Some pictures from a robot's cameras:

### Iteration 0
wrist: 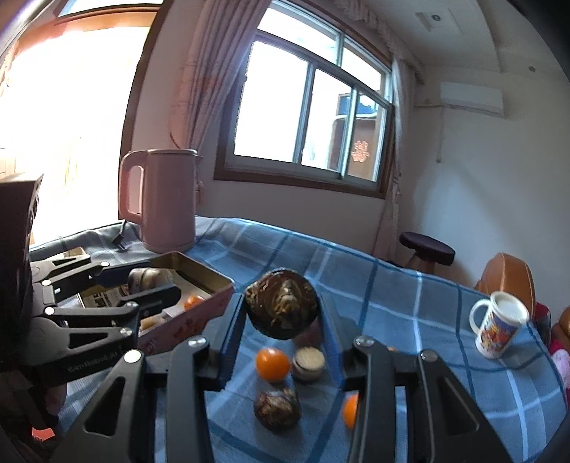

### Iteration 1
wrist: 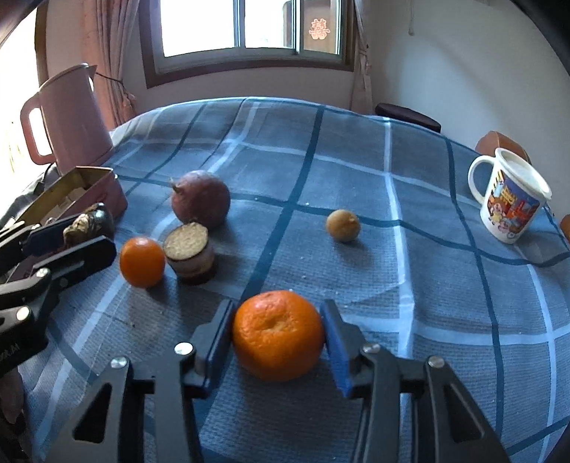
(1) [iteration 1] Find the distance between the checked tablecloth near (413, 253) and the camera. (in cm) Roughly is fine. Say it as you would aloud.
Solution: Seventeen centimetres.
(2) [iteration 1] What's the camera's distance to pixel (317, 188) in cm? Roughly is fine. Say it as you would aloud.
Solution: Twenty-four centimetres.
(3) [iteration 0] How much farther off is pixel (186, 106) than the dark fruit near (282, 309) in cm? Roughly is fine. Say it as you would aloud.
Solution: Seventy-eight centimetres.
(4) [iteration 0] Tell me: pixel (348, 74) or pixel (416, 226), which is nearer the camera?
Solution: Pixel (348, 74).
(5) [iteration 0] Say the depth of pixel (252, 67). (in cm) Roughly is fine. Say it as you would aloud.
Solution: One hundred fifteen centimetres.
